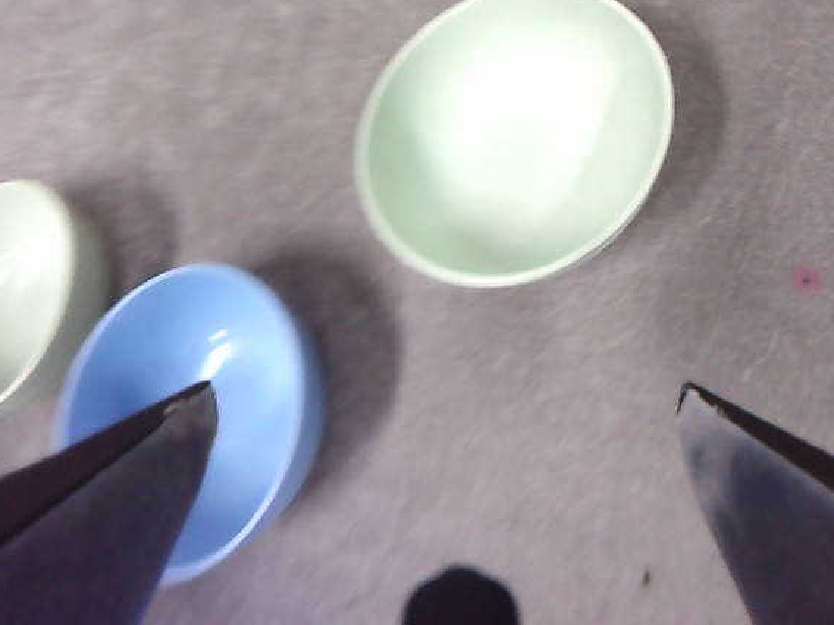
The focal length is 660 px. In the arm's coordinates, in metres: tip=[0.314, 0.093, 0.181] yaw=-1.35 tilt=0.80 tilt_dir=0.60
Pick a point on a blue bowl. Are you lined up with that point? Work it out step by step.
Blue bowl: at (250, 427)
Where the gripper would land if lowered straight down: (587, 463)
Error right in the image: about -0.175 m
Error up in the image: about 0.021 m
Image right, in the arm's axes = (cos(yaw), sin(yaw)) = (cos(-1.35), sin(-1.35)) = (0.219, -0.976)
Image up, in the arm's axes = (-sin(yaw), cos(yaw)) = (0.976, 0.219)
Move = error right * image right + error up * image up = -0.175 * (0.219, -0.976) + 0.021 * (0.976, 0.219) = (-0.018, 0.175) m
Goal = tip + move = (0.314, 0.093) + (-0.018, 0.175) = (0.296, 0.268) m
Distance to move = sqrt((-0.018)^2 + 0.175^2) = 0.176 m
Lined up (within 0.02 m)? 0.176 >= 0.02, so no
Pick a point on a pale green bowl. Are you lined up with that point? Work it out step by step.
Pale green bowl: at (516, 131)
Where the gripper would land if lowered straight down: (587, 463)
Error right in the image: about -0.023 m
Error up in the image: about 0.160 m
Image right, in the arm's axes = (cos(yaw), sin(yaw)) = (cos(-1.35), sin(-1.35)) = (0.219, -0.976)
Image up, in the arm's axes = (-sin(yaw), cos(yaw)) = (0.976, 0.219)
Move = error right * image right + error up * image up = -0.023 * (0.219, -0.976) + 0.160 * (0.976, 0.219) = (0.151, 0.057) m
Goal = tip + move = (0.314, 0.093) + (0.151, 0.057) = (0.465, 0.150) m
Distance to move = sqrt(0.151^2 + 0.057^2) = 0.161 m
Lined up (within 0.02 m)? 0.161 >= 0.02, so no
